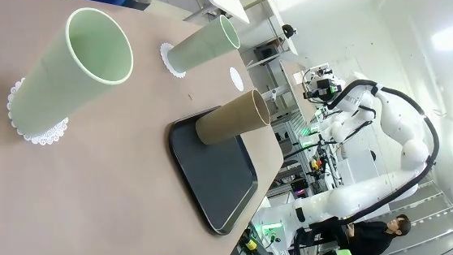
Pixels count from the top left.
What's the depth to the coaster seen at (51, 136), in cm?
Roughly 30.9 cm from the viewpoint.
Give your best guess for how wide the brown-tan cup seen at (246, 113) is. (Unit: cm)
About 7.4 cm, judging by the image.
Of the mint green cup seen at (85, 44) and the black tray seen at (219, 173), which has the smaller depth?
It looks like the mint green cup is nearer.
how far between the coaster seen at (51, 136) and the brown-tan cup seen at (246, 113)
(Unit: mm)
Around 382 mm, point to point.
